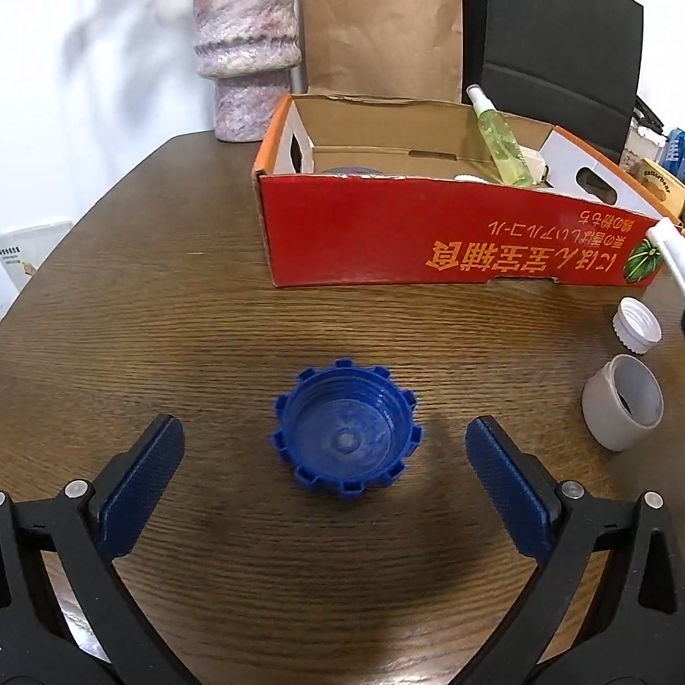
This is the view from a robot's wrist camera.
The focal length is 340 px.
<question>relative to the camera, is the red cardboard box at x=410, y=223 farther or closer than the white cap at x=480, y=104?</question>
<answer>closer</answer>
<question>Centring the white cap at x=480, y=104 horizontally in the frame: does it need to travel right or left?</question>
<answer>left</answer>
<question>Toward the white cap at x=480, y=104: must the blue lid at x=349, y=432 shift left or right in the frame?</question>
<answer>right</answer>
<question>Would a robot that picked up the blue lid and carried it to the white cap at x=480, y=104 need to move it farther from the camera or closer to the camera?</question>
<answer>farther</answer>
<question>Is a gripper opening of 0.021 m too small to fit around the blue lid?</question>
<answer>yep</answer>
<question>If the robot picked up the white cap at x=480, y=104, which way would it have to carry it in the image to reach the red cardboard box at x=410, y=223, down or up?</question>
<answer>down</answer>
